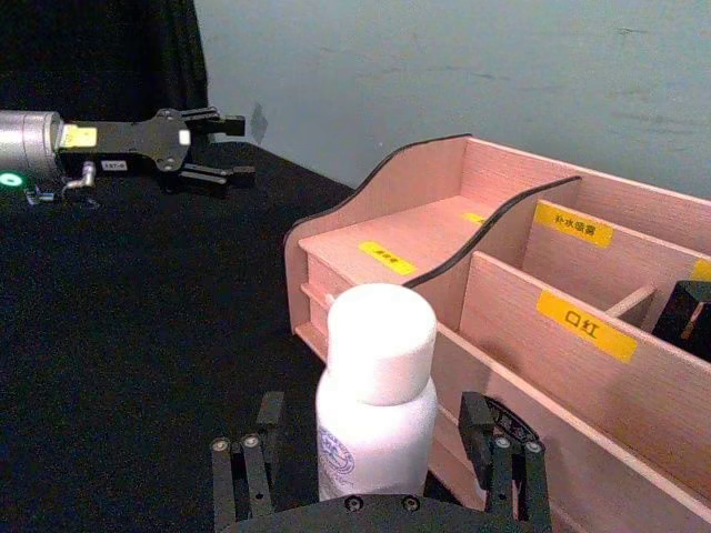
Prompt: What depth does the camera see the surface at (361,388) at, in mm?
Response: 136 mm from the camera.

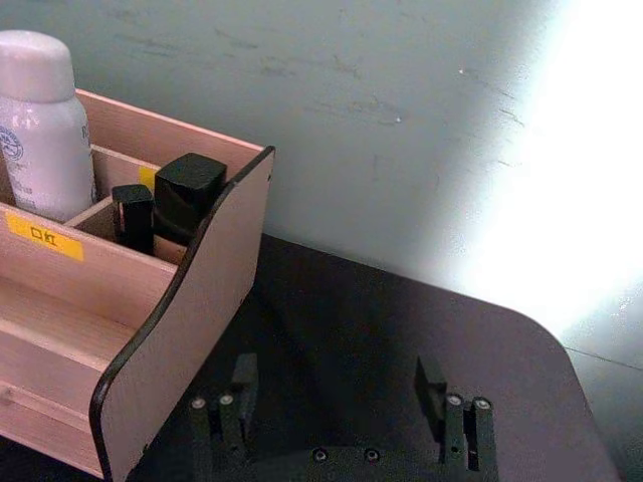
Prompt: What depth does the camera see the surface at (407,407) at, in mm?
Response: 297 mm from the camera.

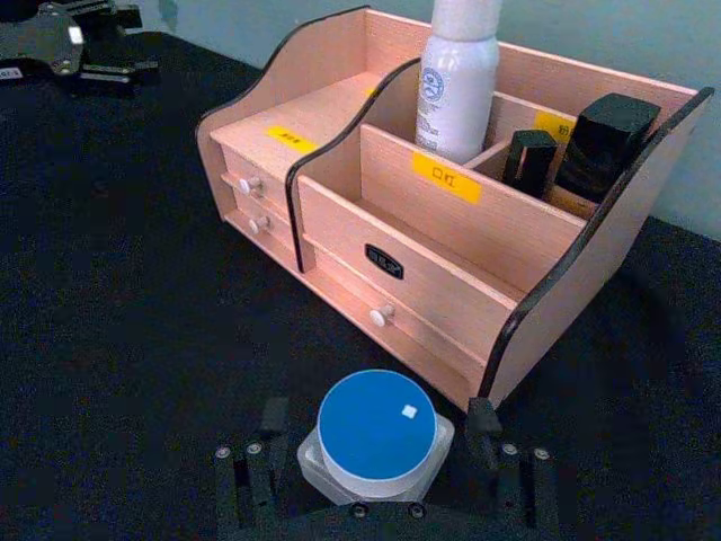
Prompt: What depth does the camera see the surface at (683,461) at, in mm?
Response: 234 mm from the camera.

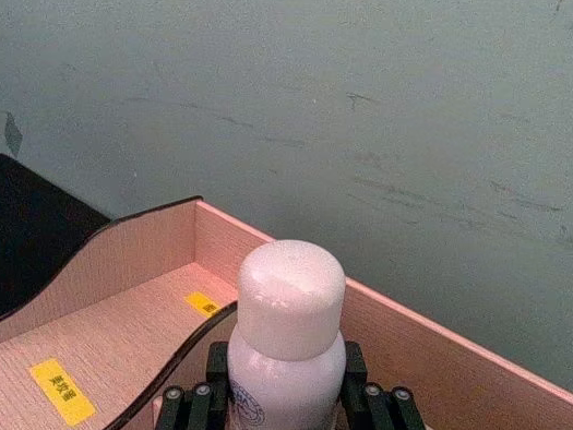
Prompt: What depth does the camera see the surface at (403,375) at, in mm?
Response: 238 mm from the camera.

